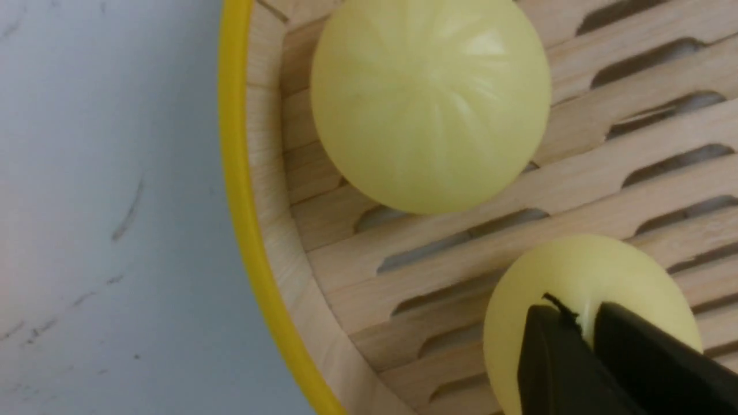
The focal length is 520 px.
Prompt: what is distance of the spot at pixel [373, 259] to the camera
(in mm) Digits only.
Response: 151

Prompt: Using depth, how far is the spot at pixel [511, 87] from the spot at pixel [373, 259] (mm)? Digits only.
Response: 64

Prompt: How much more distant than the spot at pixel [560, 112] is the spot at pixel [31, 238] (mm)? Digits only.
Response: 49

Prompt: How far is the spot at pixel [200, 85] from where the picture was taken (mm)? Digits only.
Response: 174

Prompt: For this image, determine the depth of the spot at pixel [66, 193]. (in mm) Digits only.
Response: 185

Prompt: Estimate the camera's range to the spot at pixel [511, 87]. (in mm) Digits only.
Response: 112

